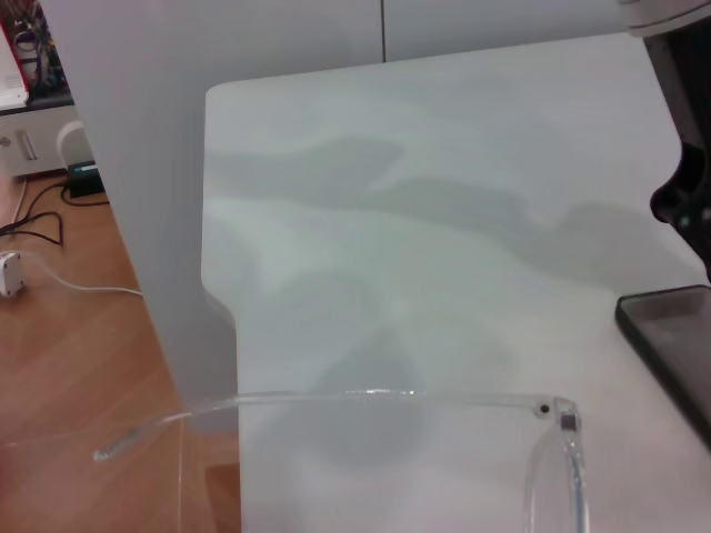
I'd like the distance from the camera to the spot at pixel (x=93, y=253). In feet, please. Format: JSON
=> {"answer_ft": 5.4}
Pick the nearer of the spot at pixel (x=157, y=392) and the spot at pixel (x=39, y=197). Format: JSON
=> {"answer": "spot at pixel (x=157, y=392)"}
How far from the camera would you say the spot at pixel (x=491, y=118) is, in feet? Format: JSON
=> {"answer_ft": 2.2}
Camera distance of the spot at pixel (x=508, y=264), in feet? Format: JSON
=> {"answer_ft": 1.6}
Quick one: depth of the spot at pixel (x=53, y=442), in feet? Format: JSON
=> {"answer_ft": 4.0}
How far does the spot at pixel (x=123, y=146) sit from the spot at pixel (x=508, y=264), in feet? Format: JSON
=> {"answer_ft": 1.8}
